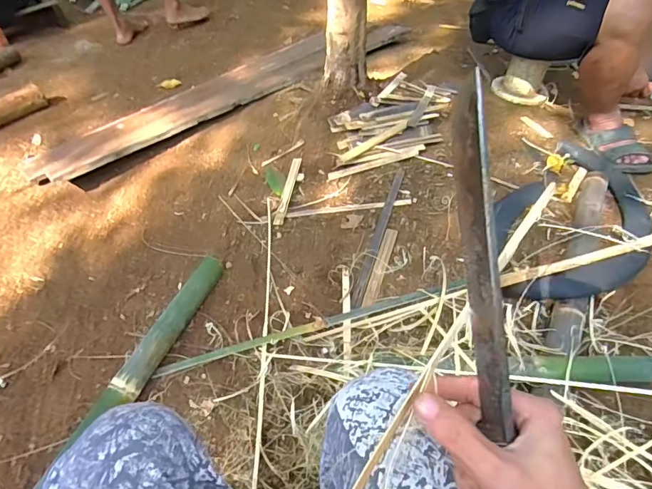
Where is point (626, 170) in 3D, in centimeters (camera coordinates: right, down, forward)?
(87.4, -21.6, 126.5)

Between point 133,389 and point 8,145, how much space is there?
3.966 ft

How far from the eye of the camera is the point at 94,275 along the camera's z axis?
1105 millimetres

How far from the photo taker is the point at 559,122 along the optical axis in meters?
1.502

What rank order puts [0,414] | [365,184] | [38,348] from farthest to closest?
1. [365,184]
2. [38,348]
3. [0,414]

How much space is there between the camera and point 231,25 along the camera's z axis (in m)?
2.234

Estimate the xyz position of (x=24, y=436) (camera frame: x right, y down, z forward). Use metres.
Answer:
(-0.566, 0.361, 0.847)

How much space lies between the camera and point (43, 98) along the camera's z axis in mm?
1693

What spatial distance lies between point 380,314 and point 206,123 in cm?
92.4

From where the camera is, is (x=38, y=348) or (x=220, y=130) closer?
(x=38, y=348)

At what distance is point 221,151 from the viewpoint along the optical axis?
4.580ft

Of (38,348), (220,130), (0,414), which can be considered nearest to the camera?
(0,414)

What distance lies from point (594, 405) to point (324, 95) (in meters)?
1.049

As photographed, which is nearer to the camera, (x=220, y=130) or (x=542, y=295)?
(x=542, y=295)

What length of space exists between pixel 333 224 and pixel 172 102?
2.997 feet

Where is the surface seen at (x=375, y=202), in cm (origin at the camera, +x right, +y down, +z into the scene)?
(13.0, -10.8, 114.4)

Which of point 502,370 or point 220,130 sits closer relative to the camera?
point 502,370

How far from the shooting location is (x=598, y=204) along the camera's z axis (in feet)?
3.691

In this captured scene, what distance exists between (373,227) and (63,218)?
34.85 inches

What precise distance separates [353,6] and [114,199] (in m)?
0.864

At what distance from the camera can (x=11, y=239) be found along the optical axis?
3.994ft

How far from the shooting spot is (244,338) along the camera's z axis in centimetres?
96.0

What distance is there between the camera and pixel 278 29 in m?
2.171
